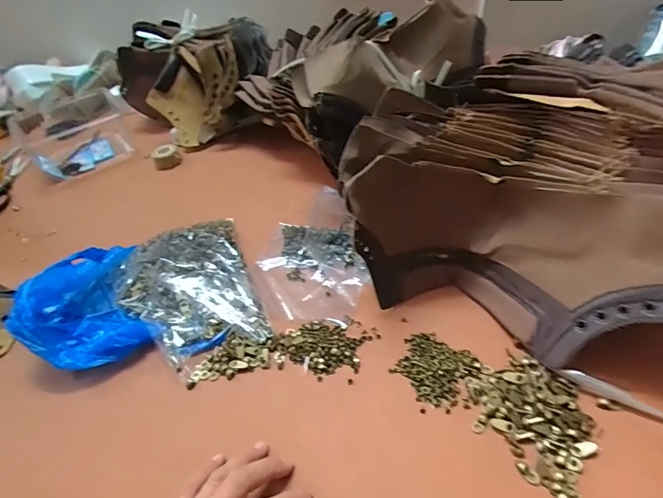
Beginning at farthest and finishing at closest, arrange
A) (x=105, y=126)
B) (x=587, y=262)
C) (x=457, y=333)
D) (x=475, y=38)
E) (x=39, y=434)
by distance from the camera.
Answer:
1. (x=39, y=434)
2. (x=105, y=126)
3. (x=475, y=38)
4. (x=457, y=333)
5. (x=587, y=262)

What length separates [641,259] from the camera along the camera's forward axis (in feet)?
1.016

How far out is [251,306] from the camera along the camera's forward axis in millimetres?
435

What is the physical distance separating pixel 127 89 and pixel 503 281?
0.799m

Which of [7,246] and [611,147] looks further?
[7,246]

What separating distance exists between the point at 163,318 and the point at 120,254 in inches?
6.08

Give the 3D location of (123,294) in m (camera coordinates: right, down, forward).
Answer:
(-0.255, 0.055, 0.486)

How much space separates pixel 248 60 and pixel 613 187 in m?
0.661

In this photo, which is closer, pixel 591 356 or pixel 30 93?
pixel 591 356

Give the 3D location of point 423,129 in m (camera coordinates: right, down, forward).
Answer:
(0.094, -0.122, 0.401)

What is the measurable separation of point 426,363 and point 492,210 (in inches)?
6.29

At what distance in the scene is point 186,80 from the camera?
751mm

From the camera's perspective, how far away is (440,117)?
0.408m

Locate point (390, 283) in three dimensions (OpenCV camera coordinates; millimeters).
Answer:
(61, 36, 408)

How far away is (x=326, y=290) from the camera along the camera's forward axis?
450mm

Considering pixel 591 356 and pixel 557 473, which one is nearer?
pixel 557 473

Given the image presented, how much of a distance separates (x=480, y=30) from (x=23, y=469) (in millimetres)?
1368

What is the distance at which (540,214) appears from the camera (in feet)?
1.178

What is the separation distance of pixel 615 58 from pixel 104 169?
0.885 meters

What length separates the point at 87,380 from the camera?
0.418 metres

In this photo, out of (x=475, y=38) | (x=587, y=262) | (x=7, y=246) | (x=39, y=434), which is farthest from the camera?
(x=39, y=434)

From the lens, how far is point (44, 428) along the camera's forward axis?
38.48 inches

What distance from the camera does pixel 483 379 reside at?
13.75 inches
